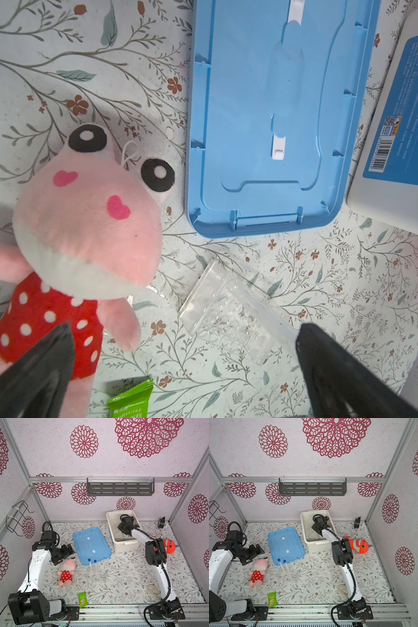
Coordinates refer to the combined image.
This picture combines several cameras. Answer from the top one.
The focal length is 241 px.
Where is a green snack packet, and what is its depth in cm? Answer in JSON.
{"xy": [130, 399], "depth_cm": 27.6}
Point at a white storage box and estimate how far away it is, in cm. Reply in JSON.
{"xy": [406, 206], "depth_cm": 29.0}
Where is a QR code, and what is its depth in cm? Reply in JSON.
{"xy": [390, 121], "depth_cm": 32.7}
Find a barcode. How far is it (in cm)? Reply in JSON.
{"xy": [381, 151], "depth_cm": 33.0}
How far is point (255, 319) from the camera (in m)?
0.342
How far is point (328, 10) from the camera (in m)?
0.281
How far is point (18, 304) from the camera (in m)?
0.174
